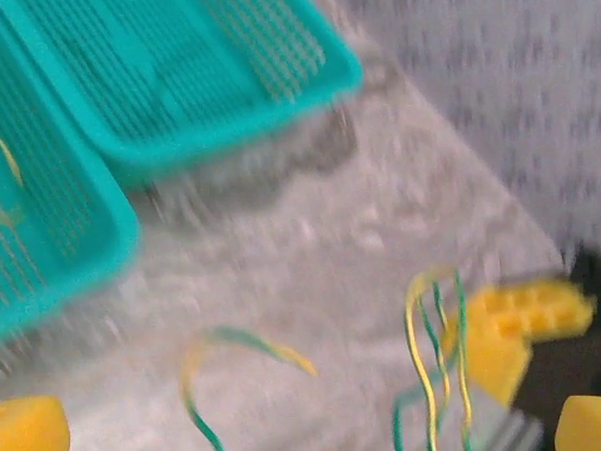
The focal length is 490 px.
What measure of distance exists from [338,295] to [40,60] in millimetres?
298

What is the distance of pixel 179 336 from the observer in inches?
15.03

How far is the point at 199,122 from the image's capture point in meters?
0.478

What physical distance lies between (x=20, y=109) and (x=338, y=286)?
0.960ft

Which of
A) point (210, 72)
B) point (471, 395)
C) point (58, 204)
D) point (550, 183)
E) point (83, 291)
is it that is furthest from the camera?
point (550, 183)

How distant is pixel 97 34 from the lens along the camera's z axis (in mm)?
478

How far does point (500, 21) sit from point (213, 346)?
1.724 feet

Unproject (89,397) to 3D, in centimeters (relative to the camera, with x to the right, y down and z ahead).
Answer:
(-14.7, 12.0, 33.8)

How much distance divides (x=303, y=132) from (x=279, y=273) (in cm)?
17.2

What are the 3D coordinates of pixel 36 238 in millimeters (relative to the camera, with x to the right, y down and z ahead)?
(-198, 10, 368)

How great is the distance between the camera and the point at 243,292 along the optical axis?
0.420m

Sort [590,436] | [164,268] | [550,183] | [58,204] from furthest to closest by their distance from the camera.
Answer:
[550,183] > [164,268] > [58,204] > [590,436]

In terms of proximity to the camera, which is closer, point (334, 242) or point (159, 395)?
point (159, 395)

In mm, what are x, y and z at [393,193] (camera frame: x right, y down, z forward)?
(103, -35, 544)

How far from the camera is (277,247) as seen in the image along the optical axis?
1.490 ft

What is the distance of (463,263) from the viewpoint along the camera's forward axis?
1.760 feet

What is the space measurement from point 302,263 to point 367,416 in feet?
0.476

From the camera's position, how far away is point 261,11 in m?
0.498

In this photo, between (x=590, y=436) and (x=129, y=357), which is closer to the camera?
(x=590, y=436)

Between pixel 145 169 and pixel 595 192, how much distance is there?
1.805ft

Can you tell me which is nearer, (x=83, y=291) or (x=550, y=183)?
(x=83, y=291)

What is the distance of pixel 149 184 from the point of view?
43.1 cm

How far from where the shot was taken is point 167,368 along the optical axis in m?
0.367
